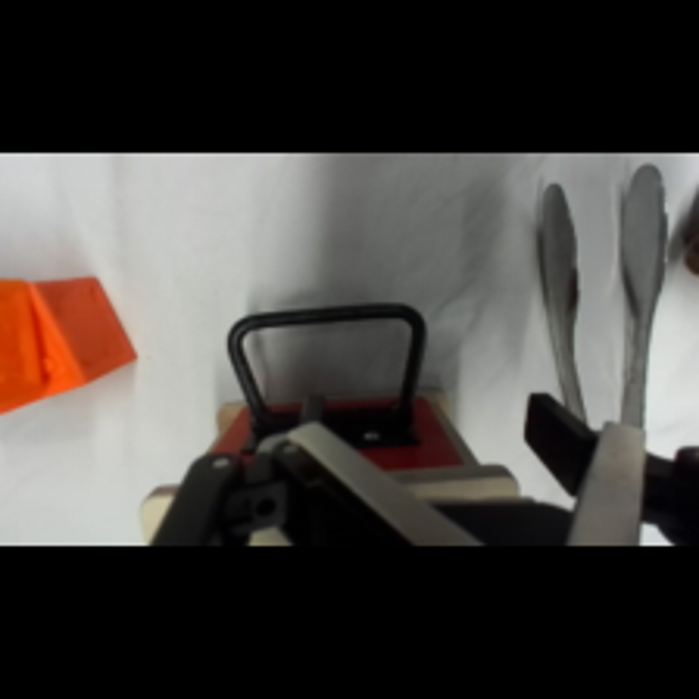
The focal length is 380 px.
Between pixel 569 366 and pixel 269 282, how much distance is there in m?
0.200

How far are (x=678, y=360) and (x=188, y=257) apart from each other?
13.06 inches

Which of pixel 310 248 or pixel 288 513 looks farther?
pixel 310 248

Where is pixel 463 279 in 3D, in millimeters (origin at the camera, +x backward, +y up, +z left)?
(-242, 48, -72)

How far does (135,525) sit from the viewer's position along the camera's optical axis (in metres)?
0.273

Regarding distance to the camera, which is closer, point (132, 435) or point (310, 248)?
point (310, 248)

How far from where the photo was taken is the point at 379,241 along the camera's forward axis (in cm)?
23.5

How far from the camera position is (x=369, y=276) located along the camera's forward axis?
0.239 meters

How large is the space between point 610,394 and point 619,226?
11.3 cm

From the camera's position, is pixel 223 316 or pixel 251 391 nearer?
pixel 251 391

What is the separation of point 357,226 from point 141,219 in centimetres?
13.0

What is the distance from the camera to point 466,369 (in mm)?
256

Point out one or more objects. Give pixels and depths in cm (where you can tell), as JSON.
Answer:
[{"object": "red plate", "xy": [419, 441]}, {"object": "orange block", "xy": [54, 344], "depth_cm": 19.4}, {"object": "drawer", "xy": [438, 482], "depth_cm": 14.3}, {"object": "dark loop handle", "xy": [329, 363], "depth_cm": 25.1}]

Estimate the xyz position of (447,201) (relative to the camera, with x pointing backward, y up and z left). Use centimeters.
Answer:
(-23.1, 9.4, -5.9)

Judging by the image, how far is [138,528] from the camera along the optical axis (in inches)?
10.77

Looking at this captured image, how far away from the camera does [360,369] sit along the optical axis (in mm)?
253

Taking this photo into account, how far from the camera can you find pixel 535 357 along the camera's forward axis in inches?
10.09

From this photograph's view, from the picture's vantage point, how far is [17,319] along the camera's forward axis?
18.2 cm
